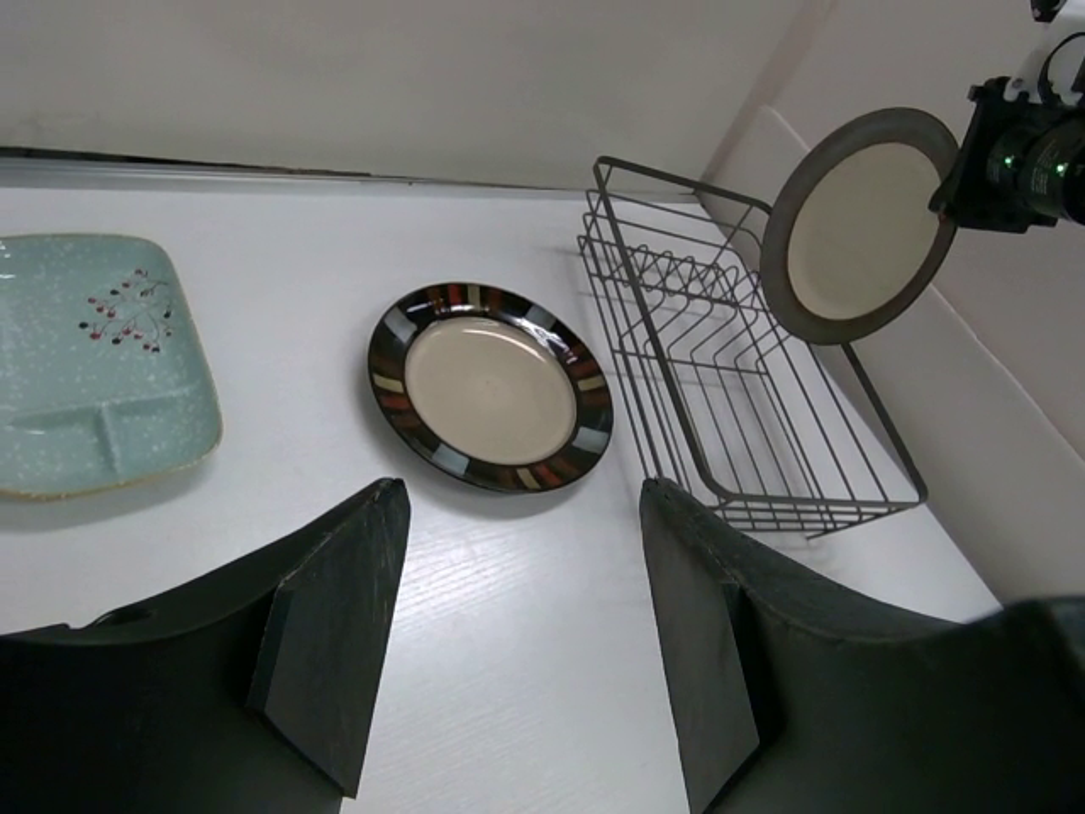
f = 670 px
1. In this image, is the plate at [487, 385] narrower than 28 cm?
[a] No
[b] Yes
[b] Yes
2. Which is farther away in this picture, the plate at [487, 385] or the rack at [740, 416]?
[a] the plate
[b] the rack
[b] the rack
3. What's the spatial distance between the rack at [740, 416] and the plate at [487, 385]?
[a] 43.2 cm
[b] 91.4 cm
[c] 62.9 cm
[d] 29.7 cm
[d] 29.7 cm
